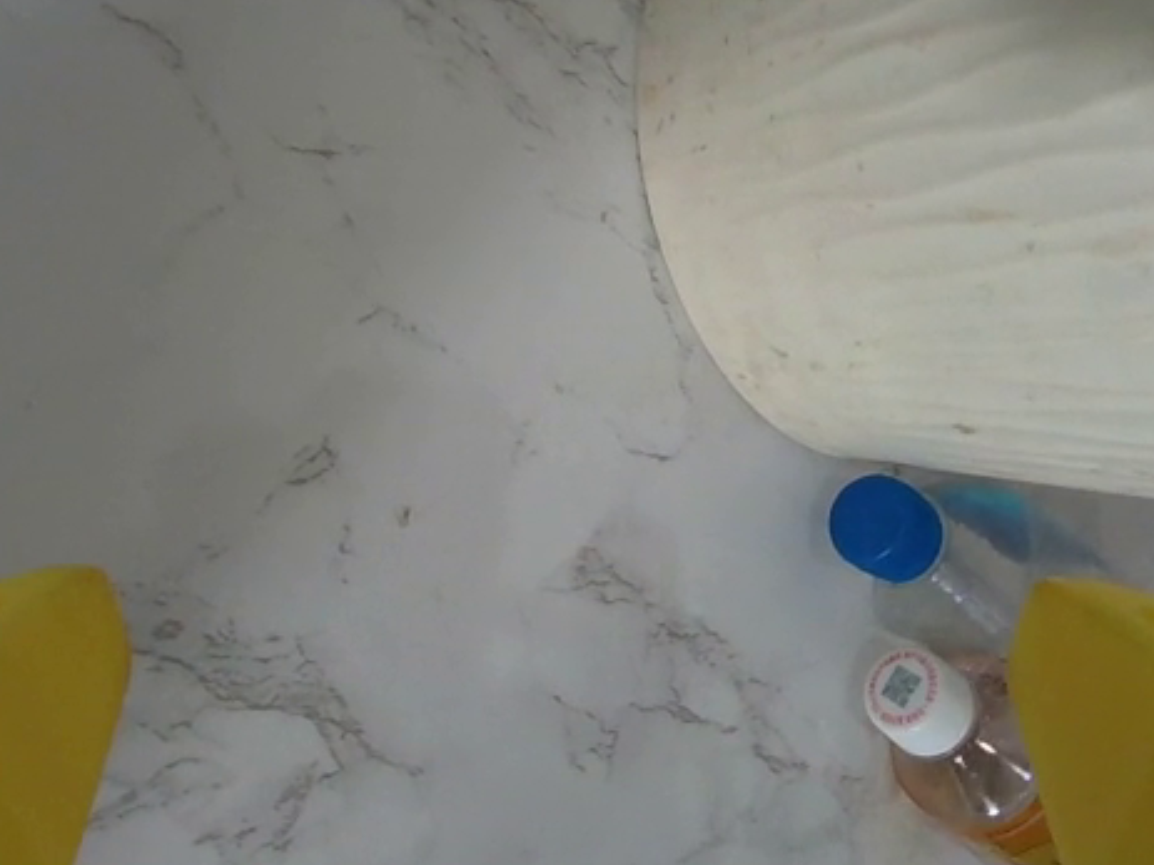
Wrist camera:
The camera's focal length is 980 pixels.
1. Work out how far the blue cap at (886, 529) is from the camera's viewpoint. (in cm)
The camera is 30 cm from the blue cap at (886, 529).
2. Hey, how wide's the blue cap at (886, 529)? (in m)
Approximately 0.03 m.
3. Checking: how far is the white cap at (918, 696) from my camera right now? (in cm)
About 31 cm.
